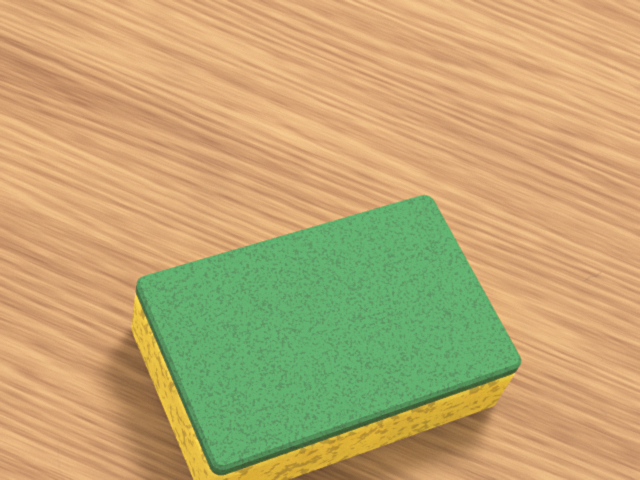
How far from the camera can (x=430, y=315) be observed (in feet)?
1.40

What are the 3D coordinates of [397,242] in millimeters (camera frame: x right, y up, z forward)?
(24, -1, 438)

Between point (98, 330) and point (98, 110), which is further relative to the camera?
point (98, 110)

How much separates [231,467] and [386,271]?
8.1 cm

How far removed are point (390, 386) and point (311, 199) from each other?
0.09 meters

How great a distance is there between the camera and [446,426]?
0.44m

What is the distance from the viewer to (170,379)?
0.41 meters

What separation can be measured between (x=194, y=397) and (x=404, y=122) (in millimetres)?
149

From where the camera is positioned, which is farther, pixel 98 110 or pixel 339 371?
pixel 98 110

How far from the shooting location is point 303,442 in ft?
1.31

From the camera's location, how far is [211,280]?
42.0 centimetres

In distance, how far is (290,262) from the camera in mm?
428

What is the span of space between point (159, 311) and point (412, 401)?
78 mm

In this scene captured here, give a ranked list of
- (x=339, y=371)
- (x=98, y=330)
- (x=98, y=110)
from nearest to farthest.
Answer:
(x=339, y=371)
(x=98, y=330)
(x=98, y=110)

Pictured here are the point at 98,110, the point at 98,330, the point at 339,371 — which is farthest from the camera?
the point at 98,110

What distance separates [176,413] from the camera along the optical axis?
413mm

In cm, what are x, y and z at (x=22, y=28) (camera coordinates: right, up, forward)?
(-10.4, 7.4, 49.5)

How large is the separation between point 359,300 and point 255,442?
57mm

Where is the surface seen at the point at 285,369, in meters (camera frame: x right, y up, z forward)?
(-0.010, -0.037, 0.408)

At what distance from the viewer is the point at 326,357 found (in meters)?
0.41

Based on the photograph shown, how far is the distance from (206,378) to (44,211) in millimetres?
92

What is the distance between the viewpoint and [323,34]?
517 millimetres
